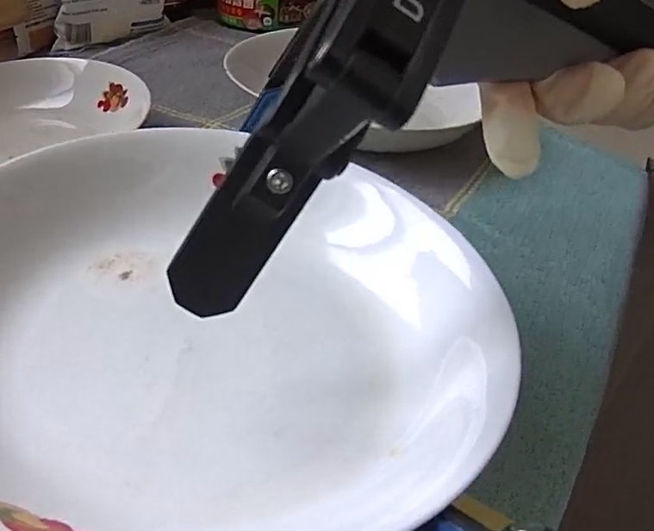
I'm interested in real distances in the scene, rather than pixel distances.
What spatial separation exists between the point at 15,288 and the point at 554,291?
0.24 m

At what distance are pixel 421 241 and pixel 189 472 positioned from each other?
9.9cm

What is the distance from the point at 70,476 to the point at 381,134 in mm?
269

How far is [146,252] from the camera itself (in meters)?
0.21

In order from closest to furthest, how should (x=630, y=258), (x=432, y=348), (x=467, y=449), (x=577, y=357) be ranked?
(x=467, y=449), (x=432, y=348), (x=577, y=357), (x=630, y=258)

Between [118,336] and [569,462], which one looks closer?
[118,336]

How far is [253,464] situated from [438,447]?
4.6 centimetres

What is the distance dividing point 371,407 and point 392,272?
0.153 ft

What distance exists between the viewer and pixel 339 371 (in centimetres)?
18.2

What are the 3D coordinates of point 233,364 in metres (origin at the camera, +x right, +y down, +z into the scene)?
(-0.027, 0.028, 0.181)

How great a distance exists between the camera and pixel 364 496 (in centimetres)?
14.4

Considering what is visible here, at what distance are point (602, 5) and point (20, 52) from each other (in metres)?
0.47

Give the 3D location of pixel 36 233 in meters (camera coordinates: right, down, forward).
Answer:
(-0.094, -0.012, 0.196)

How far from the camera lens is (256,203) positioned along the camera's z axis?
140 millimetres

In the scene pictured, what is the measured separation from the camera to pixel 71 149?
0.21 metres

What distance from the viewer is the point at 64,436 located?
0.487ft

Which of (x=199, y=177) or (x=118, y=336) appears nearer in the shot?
(x=118, y=336)

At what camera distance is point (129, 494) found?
0.14 meters

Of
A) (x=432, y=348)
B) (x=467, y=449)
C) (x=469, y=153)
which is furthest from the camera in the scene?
(x=469, y=153)

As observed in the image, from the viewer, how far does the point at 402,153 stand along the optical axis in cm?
39.9

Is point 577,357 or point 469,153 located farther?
point 469,153

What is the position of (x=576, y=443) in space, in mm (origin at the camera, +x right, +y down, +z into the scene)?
(102, 66, 236)

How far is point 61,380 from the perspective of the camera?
0.536ft
